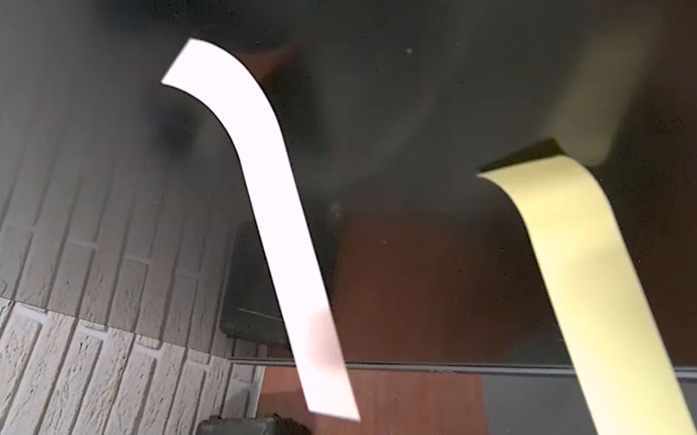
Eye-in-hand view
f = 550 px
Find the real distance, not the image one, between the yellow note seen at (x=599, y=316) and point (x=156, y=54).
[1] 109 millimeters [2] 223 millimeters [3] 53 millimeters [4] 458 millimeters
1
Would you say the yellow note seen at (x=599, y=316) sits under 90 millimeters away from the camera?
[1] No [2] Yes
1
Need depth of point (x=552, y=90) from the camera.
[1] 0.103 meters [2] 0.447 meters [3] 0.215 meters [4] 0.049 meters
1
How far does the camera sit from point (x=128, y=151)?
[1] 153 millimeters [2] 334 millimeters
1
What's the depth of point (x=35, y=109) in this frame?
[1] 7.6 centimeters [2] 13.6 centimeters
2
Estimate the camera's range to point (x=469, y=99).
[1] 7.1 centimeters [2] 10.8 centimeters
2
